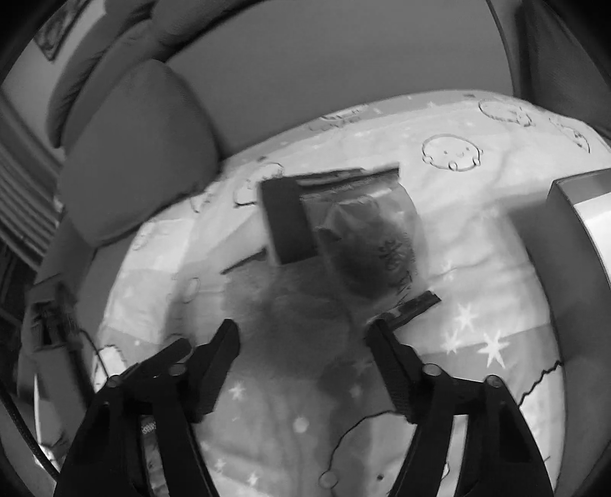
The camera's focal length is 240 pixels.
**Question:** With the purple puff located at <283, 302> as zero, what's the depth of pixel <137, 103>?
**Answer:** 0.118 m.

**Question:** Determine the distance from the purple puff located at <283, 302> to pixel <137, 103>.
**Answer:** 0.459 m.

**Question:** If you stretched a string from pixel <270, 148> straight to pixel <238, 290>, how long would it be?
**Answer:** 0.348 m.

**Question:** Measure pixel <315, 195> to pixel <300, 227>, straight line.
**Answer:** 0.033 m.

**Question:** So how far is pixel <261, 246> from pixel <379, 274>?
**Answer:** 0.093 m.

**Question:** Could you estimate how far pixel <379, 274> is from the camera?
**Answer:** 0.126 m.

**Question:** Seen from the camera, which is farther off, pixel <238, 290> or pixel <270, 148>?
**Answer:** Pixel <270, 148>.

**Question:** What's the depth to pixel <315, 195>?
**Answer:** 0.129 m.

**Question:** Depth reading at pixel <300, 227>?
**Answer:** 0.158 m.

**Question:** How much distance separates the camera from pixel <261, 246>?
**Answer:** 0.179 m.

